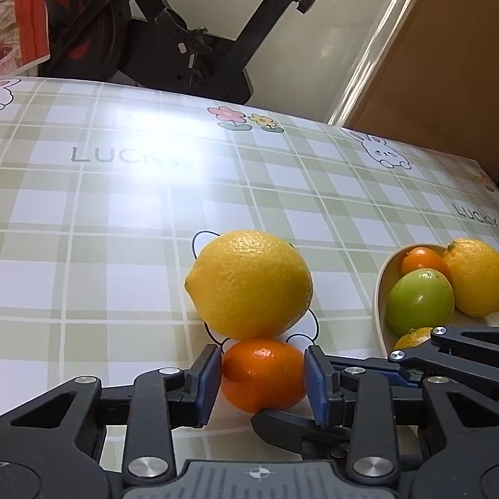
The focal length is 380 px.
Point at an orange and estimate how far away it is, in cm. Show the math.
Position in the image: (261, 369)
Endpoints: (260, 339), (263, 408)
Span in the image = sqrt((263 - 260)^2 + (408 - 339)^2) = 69 px
Physical span ≈ 3.0 cm
Depth = focal length * physical span / span in the image = 380 * 3.0 / 69 = 16.5 cm
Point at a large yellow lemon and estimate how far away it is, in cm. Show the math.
Position in the image: (249, 286)
Endpoints: (208, 243), (290, 325)
Span in the image = sqrt((290 - 208)^2 + (325 - 243)^2) = 116 px
Physical span ≈ 5.5 cm
Depth = focal length * physical span / span in the image = 380 * 5.5 / 116 = 18.0 cm
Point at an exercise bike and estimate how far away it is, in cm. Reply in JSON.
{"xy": [95, 39], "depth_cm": 87.8}
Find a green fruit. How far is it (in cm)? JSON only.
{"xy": [420, 300], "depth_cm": 21.7}
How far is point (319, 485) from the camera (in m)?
0.054
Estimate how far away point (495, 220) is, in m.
0.449
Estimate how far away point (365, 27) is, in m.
1.049
